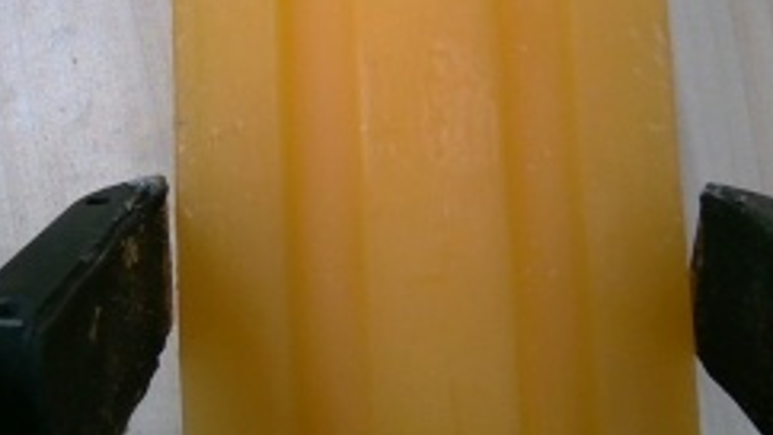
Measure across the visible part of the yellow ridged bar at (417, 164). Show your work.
True size ≈ 5.9 cm
Endpoints: (177, 177), (678, 150)
Apparent size = √((678 - 177)² + (177 - 150)²) = 502 px
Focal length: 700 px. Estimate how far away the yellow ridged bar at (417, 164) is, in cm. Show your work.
Depth = focal length · true size / apparent size = 700 · 5.9 / 502 = 8.2 cm
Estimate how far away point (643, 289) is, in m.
0.080
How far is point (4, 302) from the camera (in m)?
0.065
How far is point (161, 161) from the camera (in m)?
0.181
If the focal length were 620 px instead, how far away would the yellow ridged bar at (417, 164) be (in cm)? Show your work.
Depth = focal length · true size / apparent size = 620 · 5.9 / 502 = 7.3 cm
